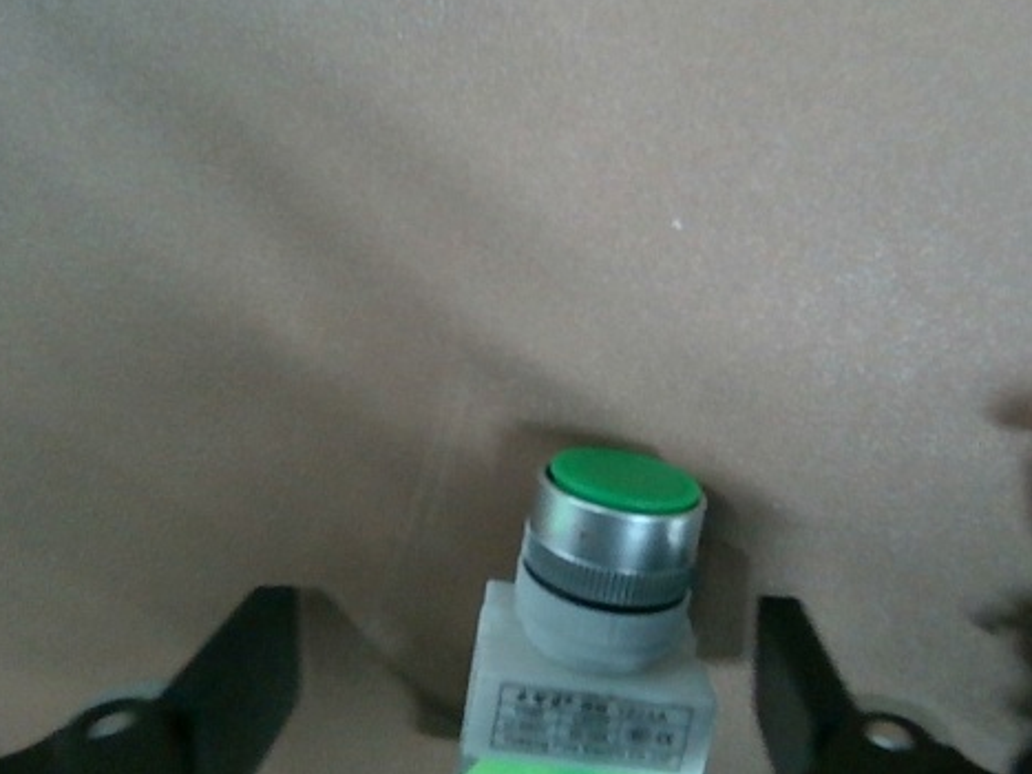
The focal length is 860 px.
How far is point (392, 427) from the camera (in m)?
0.145
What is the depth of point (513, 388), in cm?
14.5
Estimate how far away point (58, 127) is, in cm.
13.3
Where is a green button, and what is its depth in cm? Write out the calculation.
Pixel: (630, 483)
Opposite edges: (548, 466), (698, 496)
Apparent size = √((698 - 548)² + (496 - 466)²) = 153 px
Physical size ≈ 2.3 cm
Distance from the camera = focal length · physical size / apparent size = 860 · 2.3 / 153 = 12.9 cm
